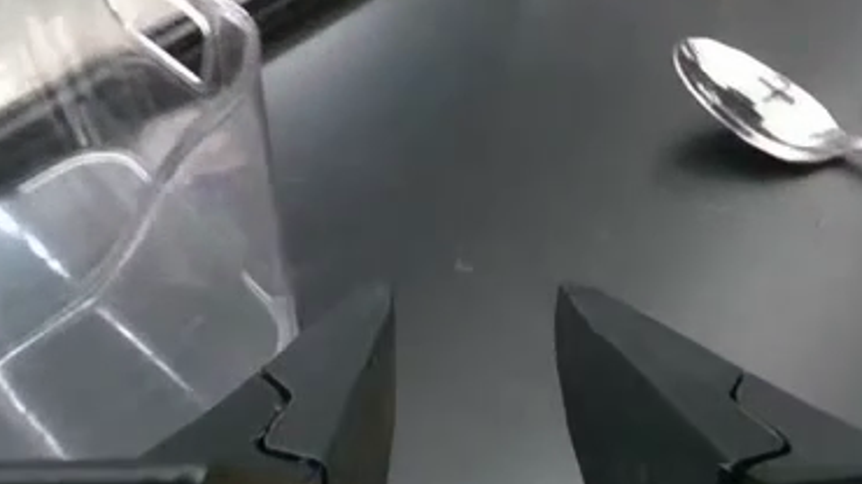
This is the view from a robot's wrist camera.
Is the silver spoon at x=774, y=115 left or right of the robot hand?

right

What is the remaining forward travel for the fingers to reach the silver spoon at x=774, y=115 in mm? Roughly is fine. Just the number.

159

